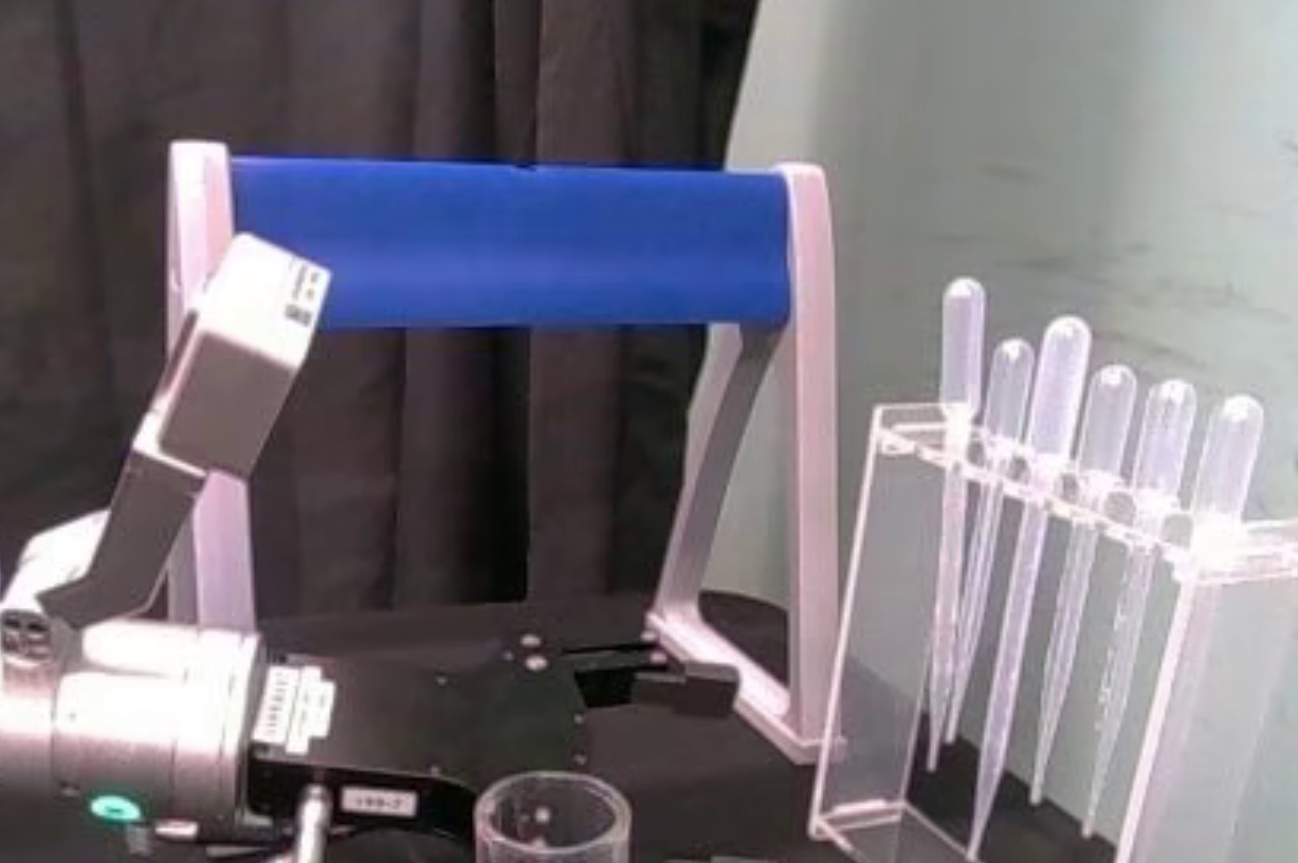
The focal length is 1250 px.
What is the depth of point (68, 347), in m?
1.155
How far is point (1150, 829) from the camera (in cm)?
38.2
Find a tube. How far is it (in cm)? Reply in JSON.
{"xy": [547, 829], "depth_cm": 15.0}
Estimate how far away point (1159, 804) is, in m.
0.380
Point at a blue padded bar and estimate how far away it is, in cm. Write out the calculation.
Pixel: (430, 242)
Opposite edges: (508, 323), (512, 168)
Size in the image = sqrt((512 - 508)^2 + (323 - 168)^2) = 155 px
Actual size: about 6.5 cm
Distance = focal length * actual size / size in the image = 1250 * 6.5 / 155 = 52.4 cm
